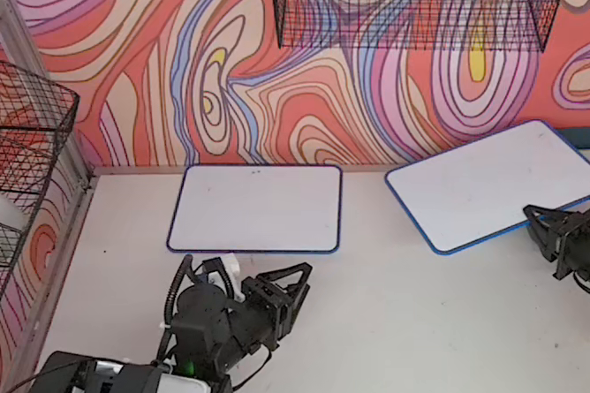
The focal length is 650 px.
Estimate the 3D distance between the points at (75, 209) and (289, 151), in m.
0.418
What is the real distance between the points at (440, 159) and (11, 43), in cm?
70.7
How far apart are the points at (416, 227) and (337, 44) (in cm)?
34.5
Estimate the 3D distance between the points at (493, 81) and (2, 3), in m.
0.785
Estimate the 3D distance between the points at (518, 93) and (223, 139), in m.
0.550
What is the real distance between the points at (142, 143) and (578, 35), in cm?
79.8
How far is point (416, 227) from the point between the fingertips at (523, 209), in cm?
16.0
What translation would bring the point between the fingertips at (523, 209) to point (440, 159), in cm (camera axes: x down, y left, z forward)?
-8.7, 10.9, 11.2
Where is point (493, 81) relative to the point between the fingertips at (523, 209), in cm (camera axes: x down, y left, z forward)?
-22.9, 1.0, 17.3
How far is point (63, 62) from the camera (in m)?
1.071
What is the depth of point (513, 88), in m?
1.146
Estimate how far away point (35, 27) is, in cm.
102.6
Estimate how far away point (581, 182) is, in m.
1.024
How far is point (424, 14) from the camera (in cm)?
103.2
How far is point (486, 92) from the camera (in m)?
1.150
